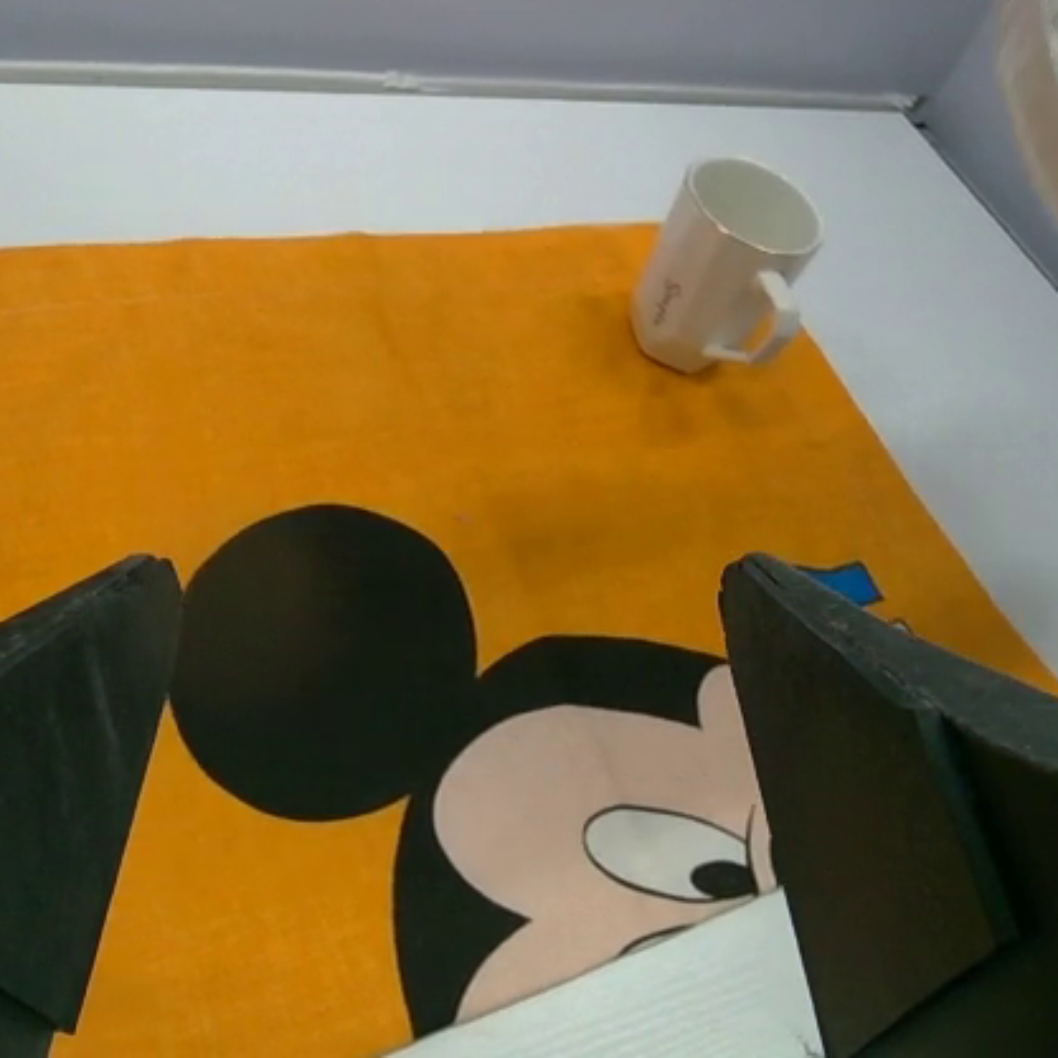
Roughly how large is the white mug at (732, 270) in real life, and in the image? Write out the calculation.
Real size: about 12.2 cm
Opposite edges: (693, 371), (772, 173)
Apparent size = sqrt((772 - 693)^2 + (371 - 173)^2) = 213 px
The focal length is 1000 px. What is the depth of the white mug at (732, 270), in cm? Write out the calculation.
Depth = focal length * real size / apparent size = 1000 * 12.2 / 213 = 57.3 cm
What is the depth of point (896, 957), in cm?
9.0
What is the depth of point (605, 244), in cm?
66.5
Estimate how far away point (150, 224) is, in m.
0.560
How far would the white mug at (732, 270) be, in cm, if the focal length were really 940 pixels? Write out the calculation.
Depth = focal length * real size / apparent size = 940 * 12.2 / 213 = 53.8 cm
